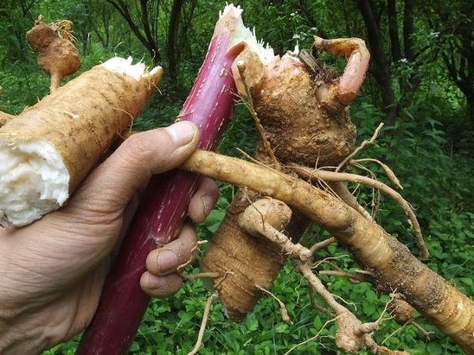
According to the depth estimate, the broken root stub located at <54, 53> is 341 millimetres from the camera.
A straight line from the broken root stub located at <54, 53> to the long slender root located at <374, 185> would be 180 millimetres long.
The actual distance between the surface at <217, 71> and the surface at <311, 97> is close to 49 millimetres.
